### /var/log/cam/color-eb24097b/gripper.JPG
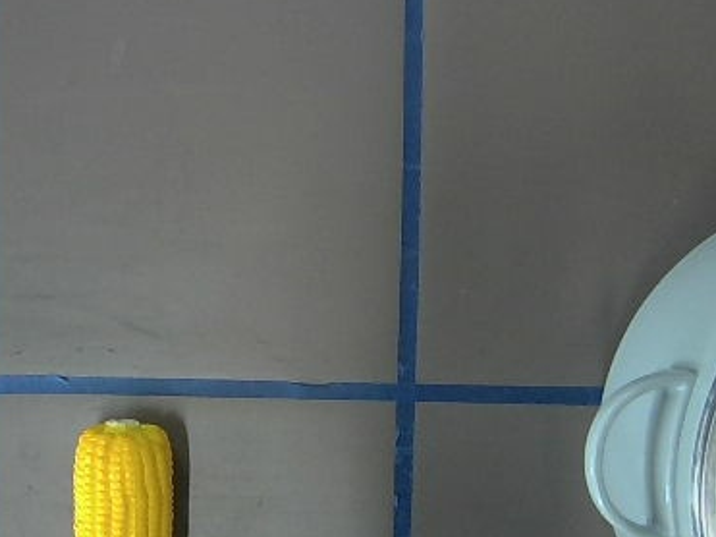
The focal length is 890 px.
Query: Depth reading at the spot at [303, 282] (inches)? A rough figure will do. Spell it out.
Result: Nineteen inches.
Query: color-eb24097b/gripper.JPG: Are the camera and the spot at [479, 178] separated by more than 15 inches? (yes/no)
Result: Yes.
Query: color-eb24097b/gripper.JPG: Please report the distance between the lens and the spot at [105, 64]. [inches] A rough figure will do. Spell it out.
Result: Nineteen inches.
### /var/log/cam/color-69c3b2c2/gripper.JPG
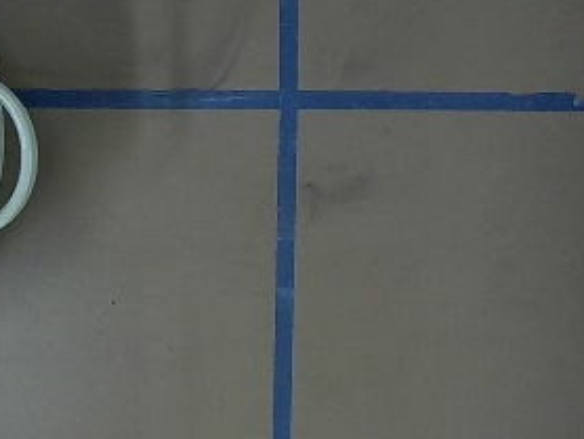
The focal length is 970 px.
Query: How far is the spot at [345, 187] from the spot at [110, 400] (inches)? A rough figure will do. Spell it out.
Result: Seven inches.
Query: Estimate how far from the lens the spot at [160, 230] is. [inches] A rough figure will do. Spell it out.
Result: Twenty inches.
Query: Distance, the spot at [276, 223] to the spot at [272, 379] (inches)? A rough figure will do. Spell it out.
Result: Three inches.
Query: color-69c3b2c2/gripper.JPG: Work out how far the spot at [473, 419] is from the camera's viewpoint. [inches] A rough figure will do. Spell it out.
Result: Twenty-one inches.
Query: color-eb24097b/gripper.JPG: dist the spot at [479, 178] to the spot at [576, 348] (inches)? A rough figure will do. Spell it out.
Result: Four inches.
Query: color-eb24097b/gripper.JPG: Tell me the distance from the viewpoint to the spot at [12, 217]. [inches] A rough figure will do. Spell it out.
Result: Nineteen inches.
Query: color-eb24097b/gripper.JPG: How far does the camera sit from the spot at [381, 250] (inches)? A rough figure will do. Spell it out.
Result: Nineteen inches.
